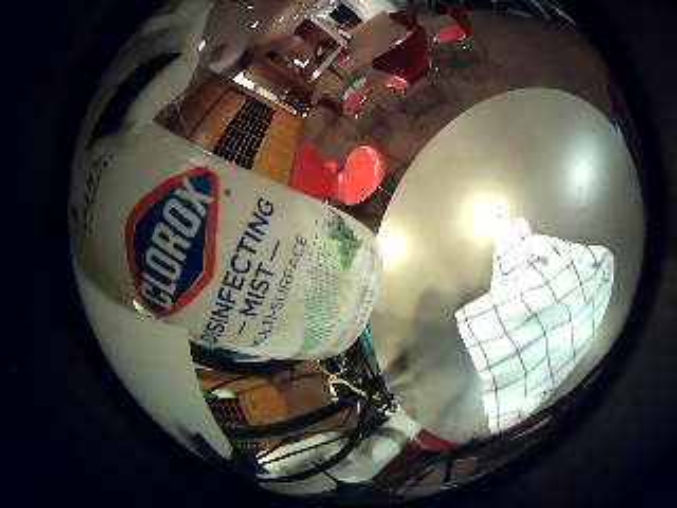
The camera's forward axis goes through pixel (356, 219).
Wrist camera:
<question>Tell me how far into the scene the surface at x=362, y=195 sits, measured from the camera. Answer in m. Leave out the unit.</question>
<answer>1.03</answer>
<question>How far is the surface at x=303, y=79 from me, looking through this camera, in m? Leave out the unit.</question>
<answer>3.64</answer>
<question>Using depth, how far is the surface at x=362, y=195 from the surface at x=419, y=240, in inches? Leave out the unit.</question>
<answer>28</answer>
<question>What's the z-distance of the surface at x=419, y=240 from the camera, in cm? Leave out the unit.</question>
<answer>35</answer>
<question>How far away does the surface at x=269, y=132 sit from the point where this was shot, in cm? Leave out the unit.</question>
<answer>319</answer>
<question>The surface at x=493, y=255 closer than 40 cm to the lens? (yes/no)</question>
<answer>Yes</answer>
